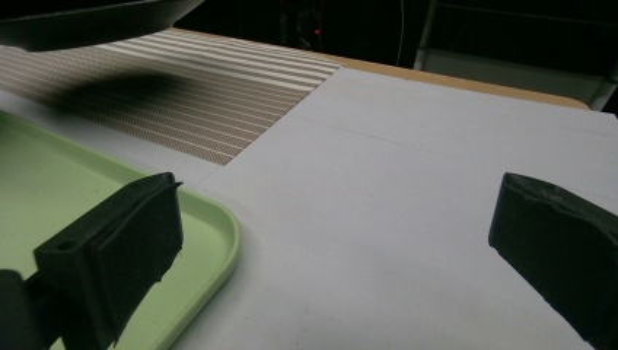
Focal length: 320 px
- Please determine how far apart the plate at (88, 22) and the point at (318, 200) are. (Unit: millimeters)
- I get 219 mm.
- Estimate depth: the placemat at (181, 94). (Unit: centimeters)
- Approximately 33.3 cm.
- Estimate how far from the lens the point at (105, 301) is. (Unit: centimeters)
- 5.6 cm.
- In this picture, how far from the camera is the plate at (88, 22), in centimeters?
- The camera is 23.7 cm from the plate at (88, 22).
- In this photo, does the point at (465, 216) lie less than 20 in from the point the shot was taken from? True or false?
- True.
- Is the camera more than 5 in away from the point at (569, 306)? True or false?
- False.
